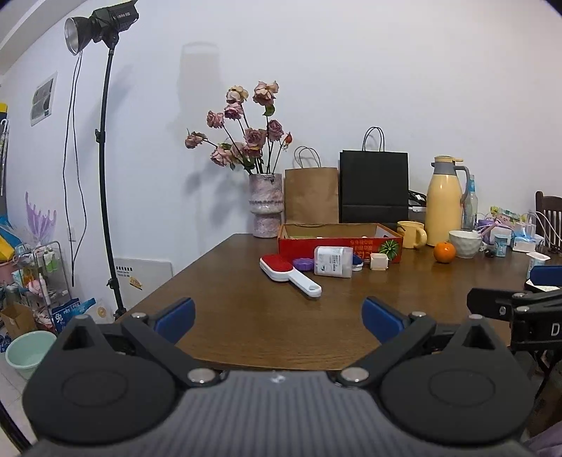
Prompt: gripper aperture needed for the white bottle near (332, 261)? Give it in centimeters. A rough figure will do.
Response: I'd say 8 centimeters.

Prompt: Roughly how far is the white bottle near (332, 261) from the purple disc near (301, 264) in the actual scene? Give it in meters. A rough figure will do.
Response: It's about 0.08 meters.

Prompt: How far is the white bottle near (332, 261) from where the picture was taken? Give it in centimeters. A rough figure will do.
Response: Roughly 56 centimeters.

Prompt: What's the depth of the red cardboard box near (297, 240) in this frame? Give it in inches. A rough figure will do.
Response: Somewhere near 25 inches.

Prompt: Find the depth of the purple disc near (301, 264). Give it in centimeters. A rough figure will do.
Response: Close to 61 centimeters.

